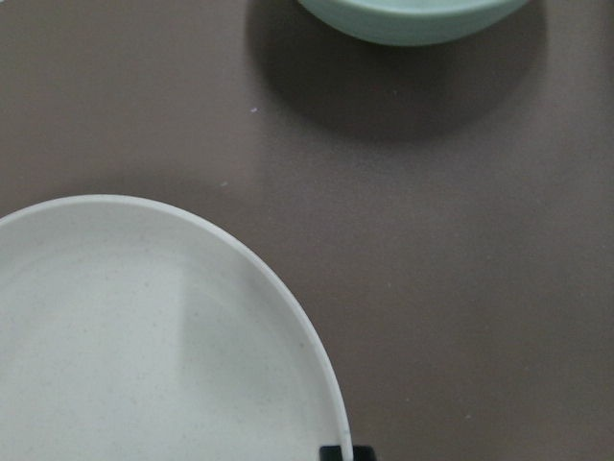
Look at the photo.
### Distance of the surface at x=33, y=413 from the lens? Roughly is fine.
19 centimetres

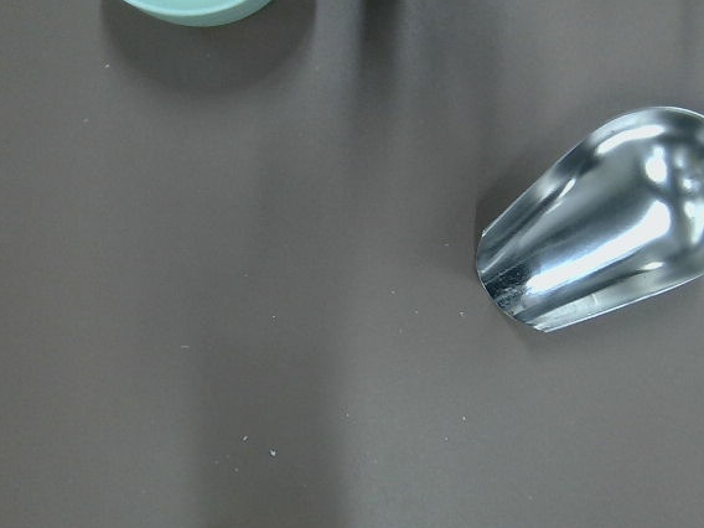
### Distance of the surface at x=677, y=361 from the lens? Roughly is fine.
34 centimetres

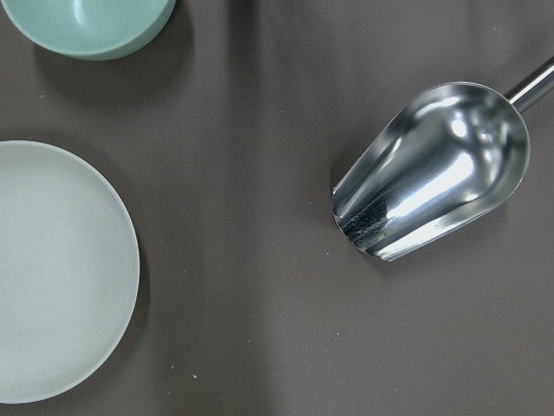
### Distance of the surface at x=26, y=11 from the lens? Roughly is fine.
35 centimetres

